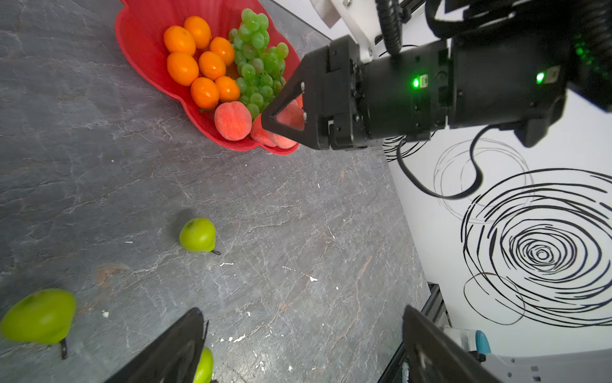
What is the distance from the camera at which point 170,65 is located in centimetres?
23.8

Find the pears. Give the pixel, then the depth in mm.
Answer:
[198, 235], 205 mm

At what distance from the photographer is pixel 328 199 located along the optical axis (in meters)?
0.397

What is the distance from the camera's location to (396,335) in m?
0.422

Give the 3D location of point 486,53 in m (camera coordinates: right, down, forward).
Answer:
(0.104, -0.075, 0.122)

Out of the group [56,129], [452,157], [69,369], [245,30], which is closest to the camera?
[69,369]

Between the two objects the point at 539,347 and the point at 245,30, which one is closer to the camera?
the point at 245,30

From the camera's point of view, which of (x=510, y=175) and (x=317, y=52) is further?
(x=510, y=175)

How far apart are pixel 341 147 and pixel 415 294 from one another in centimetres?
50.8

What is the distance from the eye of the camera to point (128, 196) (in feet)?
0.652

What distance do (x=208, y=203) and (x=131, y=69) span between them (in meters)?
0.157

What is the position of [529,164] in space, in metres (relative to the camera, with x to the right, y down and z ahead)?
(0.504, -0.062, 0.478)

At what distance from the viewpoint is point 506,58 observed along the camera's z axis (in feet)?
0.389

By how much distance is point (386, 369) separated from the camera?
0.376 metres

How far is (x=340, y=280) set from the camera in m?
0.360

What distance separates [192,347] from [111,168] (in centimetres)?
18.8

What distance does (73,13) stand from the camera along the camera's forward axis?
8.21 inches

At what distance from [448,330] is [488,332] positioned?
0.388 ft
